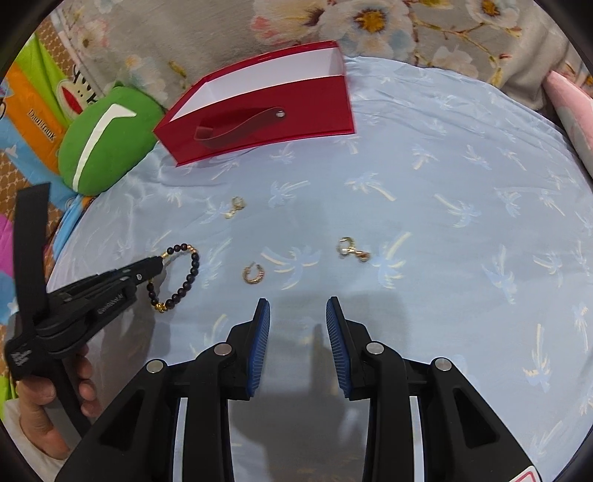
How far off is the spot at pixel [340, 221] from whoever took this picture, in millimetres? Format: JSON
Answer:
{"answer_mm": 206}
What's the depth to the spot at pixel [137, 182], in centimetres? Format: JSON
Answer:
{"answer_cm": 38.3}
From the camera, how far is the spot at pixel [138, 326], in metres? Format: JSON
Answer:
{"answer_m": 0.185}
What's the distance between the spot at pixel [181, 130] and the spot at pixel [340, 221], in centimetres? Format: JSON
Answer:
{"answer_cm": 30.1}
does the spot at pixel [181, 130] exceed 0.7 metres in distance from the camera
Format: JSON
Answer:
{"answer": false}
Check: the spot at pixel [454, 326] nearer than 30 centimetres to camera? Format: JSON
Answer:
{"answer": true}
